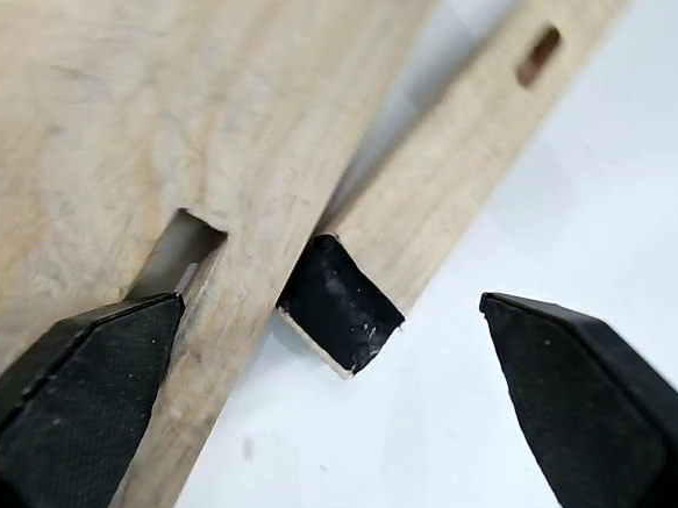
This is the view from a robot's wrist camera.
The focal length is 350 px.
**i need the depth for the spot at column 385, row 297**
11.2 cm

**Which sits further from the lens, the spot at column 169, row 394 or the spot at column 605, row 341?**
the spot at column 169, row 394

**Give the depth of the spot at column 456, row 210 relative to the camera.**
12.0 cm

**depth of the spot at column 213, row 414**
9.3 cm

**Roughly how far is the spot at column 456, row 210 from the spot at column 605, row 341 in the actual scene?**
6.6 cm

